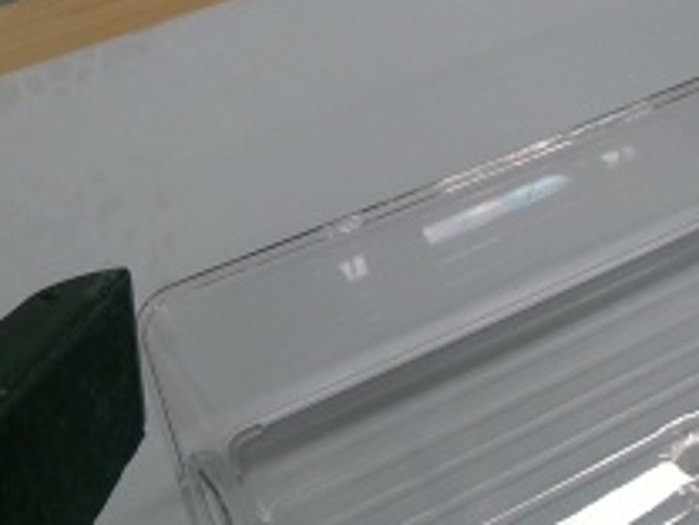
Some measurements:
**Question:** Which is closest to the camera between pixel 203,82 and pixel 176,230?
**Answer:** Pixel 176,230.

**Question:** Estimate the real-world distance between pixel 287,523 and pixel 78,183. (in millimetres) A rough figure will do.
**Answer:** Approximately 172 millimeters.

**Question:** Would you say pixel 38,193 lies more than 100 millimeters from where the camera is? Answer yes or no.
**Answer:** Yes.

**Question:** Under 300 millimeters from the camera, pixel 186,499? Answer yes or no.
**Answer:** Yes.

**Question:** Tell me the distance between pixel 203,82 and pixel 38,193. (in millimetres) A rough figure will do.
**Answer:** Approximately 89 millimeters.

**Question:** How far apart are pixel 186,499 and pixel 146,193 in real space, point to point, in millimetres? A rough figure will do.
**Answer:** Approximately 131 millimeters.

**Question:** Pixel 287,523 or pixel 146,193, farther from camera?
**Answer:** Pixel 146,193.

**Question:** What depth does the camera see pixel 78,183 at, in millimetres? A rough figure will do.
**Answer:** Approximately 307 millimeters.

